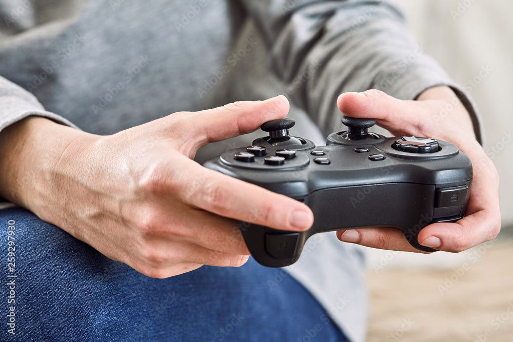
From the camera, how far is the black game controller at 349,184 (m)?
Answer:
Looks like 0.343 m.
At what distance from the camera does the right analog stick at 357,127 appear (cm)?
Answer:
That's 39.0 cm.
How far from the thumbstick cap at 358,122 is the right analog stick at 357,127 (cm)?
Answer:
Straight line: 0.6 cm.
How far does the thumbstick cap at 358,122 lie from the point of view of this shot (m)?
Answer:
Maybe 0.385 m.
